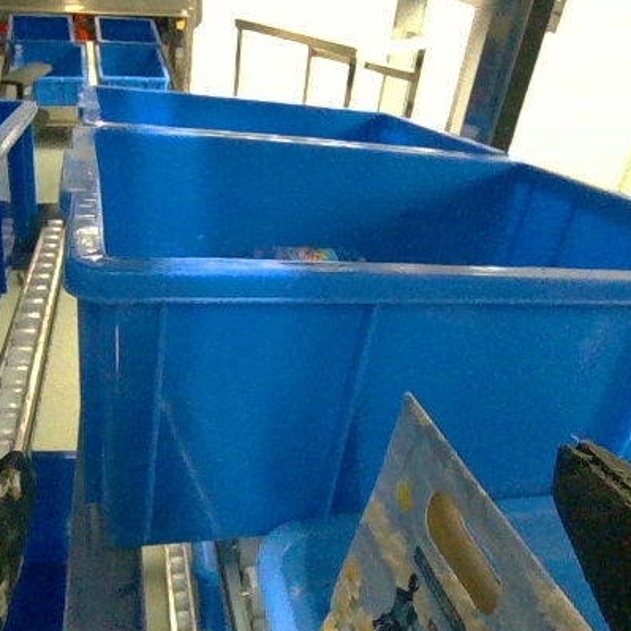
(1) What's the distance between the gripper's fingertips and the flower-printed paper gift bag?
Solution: That's about 0.156 metres.
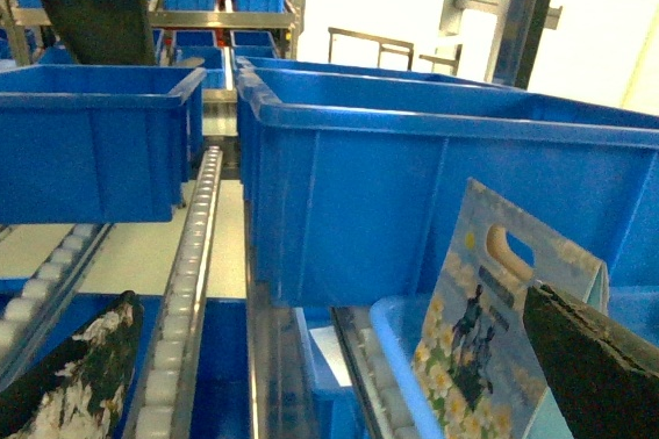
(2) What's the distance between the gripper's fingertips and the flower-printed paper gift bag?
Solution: That's about 0.212 metres.
